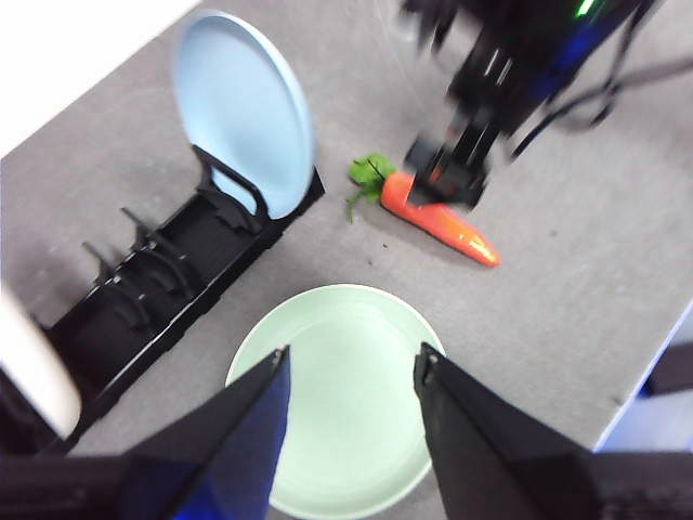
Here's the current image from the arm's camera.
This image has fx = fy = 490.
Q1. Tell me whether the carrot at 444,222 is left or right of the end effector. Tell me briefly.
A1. Pretty sure it's right.

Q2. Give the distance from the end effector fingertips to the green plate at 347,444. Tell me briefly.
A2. It's 314 millimetres.

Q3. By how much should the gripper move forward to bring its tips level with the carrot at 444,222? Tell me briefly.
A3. The carrot at 444,222: 348 millimetres.

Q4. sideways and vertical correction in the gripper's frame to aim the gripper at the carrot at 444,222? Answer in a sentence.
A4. Move the gripper 88 millimetres to the right and 61 millimetres down.

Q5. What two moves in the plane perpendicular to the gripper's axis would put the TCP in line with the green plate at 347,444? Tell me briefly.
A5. It's 6 millimetres to the left and 221 millimetres down.

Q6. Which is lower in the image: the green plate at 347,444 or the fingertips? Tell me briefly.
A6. In the image, the green plate at 347,444 appears lower than the fingertips.

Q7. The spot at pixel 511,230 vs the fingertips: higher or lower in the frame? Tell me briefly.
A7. In the frame, the spot at pixel 511,230 appears higher than the fingertips.

